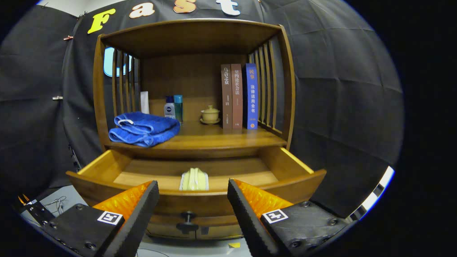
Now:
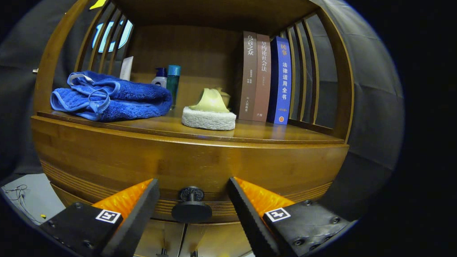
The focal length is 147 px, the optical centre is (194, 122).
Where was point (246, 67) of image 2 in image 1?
[224, 93]
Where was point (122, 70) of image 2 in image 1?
[142, 102]
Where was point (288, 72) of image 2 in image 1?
[255, 91]
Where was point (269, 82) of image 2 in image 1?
[242, 101]
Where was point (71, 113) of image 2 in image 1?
[130, 144]
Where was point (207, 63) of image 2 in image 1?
[200, 86]
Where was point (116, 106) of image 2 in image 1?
[154, 139]
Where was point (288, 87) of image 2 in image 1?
[256, 101]
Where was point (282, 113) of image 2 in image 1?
[252, 121]
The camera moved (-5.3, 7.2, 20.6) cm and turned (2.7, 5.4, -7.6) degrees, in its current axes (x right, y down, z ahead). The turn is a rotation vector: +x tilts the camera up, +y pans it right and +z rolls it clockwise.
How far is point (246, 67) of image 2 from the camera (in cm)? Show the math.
Match in image 1: (224, 93)
Lens distortion: too large to triangulate
Depth by eye ≈ 31.1 cm
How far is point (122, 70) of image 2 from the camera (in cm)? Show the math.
Match in image 1: (142, 102)
Lens distortion: too large to triangulate
Depth by eye ≈ 37.5 cm
